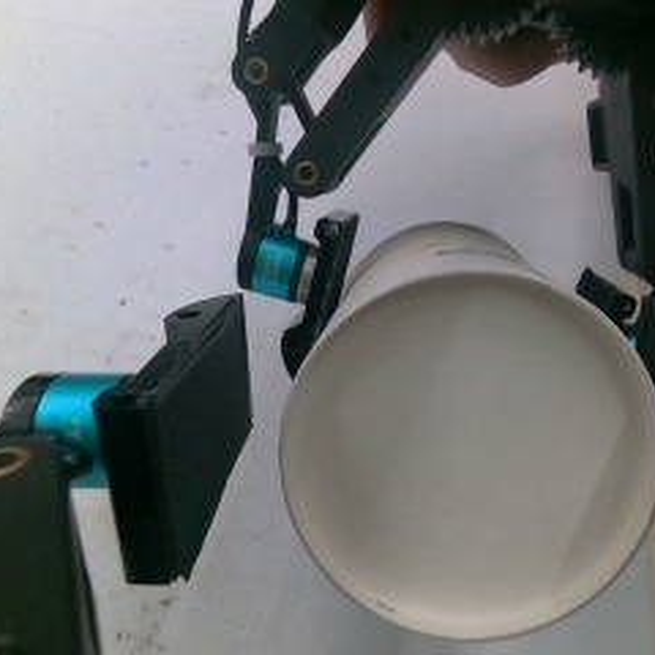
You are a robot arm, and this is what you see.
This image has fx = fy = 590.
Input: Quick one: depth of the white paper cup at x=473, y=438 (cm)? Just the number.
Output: 8.1
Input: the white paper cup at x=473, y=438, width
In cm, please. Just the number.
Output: 5.2
